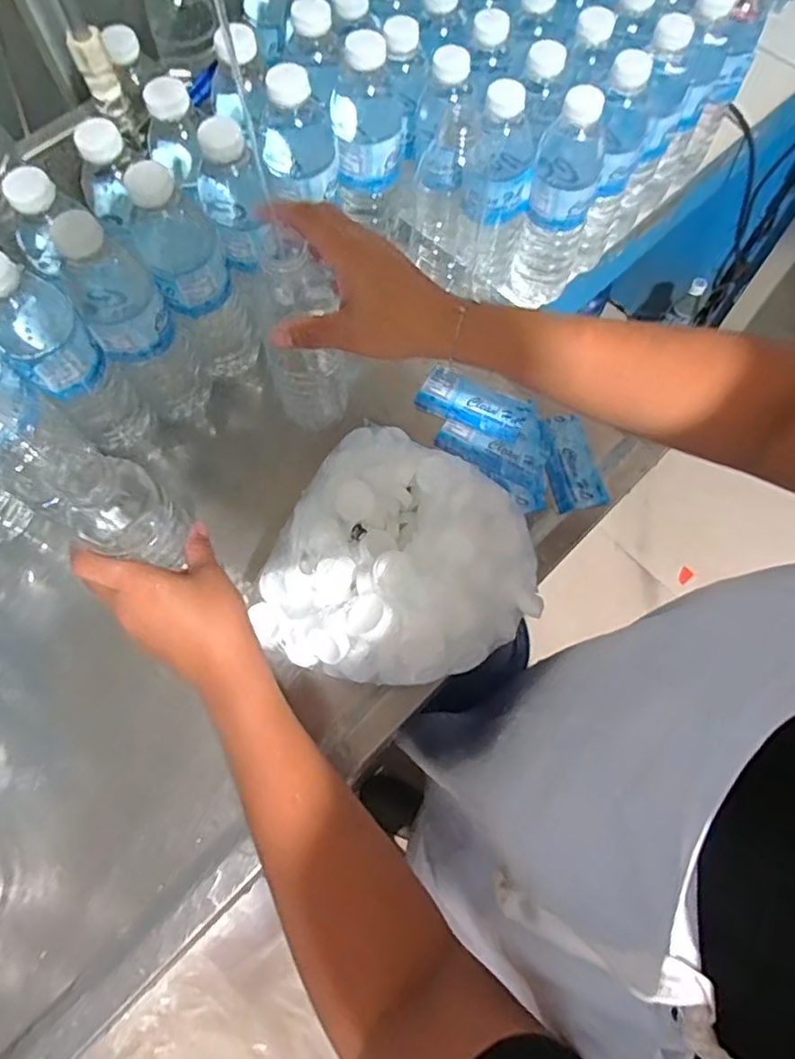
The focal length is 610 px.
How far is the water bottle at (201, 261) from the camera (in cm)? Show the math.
Edge pixels: (126, 168), (260, 388)
Physical span ≈ 21.5 cm
Span in pixels = √((260 − 126)² + (388 − 168)²) = 258 px
Distance = focal length × physical span ÷ span in pixels = 610 × 21.5 ÷ 258 = 50.8 cm
